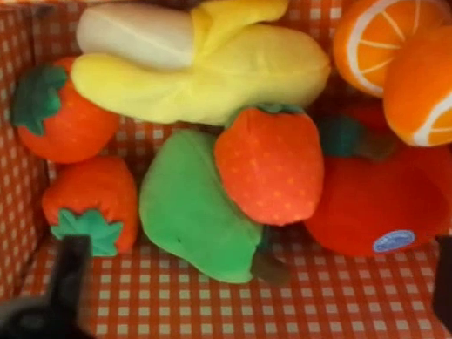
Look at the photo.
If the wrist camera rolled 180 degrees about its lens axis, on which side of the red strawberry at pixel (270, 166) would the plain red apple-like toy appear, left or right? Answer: left
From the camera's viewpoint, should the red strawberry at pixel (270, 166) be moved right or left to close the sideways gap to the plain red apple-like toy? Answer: right
